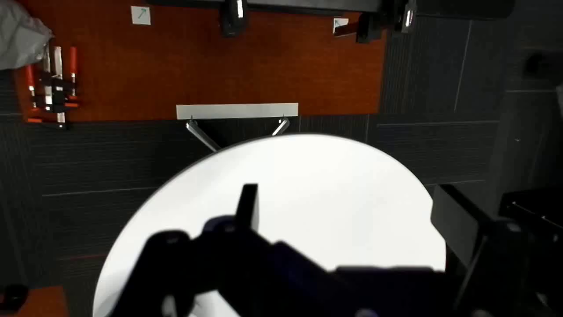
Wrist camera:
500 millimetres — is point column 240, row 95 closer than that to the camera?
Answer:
nope
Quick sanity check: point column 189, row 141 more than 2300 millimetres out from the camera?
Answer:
nope
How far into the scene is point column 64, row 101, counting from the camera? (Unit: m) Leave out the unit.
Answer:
0.99
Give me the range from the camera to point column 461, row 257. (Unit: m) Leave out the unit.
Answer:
0.13
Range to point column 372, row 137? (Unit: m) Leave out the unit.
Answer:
1.31
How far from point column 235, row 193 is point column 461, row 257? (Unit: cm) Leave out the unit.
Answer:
36
